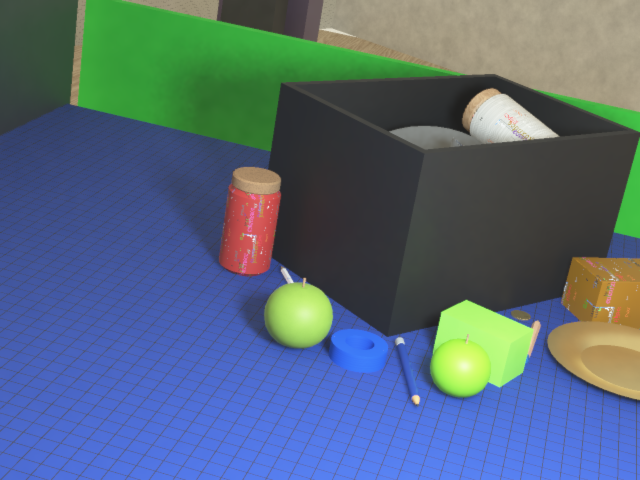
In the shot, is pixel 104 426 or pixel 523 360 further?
pixel 523 360

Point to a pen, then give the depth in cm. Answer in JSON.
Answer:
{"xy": [407, 371], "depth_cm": 120.1}

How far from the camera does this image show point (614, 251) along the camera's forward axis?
1668 millimetres

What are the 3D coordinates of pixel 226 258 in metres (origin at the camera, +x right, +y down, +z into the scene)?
(-0.113, 0.022, 1.375)

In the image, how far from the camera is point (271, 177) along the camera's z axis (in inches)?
53.48

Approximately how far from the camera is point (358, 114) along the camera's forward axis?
147.3 centimetres

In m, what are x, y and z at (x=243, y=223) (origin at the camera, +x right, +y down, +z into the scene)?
(-0.091, -0.020, 1.349)

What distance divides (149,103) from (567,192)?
845 millimetres

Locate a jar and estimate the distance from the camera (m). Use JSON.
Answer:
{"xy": [250, 221], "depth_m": 1.347}

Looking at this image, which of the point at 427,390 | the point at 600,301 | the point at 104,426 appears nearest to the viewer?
the point at 104,426

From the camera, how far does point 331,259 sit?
135.2 cm

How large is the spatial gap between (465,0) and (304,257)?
426.7 cm

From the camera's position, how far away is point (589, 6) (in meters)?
5.01

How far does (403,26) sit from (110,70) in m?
3.90

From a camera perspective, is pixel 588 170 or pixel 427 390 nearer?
pixel 427 390

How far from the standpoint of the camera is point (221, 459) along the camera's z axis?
1012 millimetres

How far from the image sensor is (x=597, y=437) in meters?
1.15

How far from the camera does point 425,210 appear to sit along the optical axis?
4.082 feet

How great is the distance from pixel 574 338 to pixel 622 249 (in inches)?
15.14
